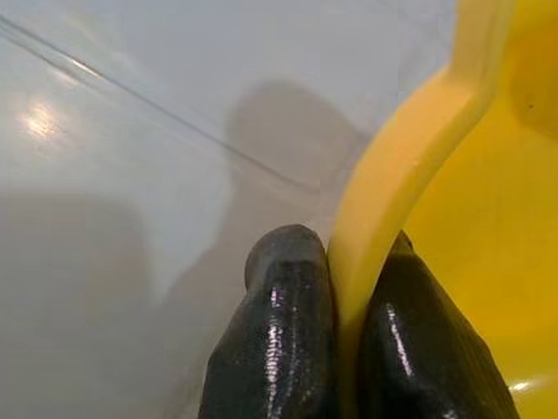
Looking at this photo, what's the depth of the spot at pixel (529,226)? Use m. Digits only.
0.111
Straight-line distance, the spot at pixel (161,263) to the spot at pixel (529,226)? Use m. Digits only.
0.085
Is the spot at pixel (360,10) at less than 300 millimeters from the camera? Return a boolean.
true
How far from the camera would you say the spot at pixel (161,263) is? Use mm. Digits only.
110
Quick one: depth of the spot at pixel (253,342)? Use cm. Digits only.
6.2
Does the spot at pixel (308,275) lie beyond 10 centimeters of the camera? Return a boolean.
false
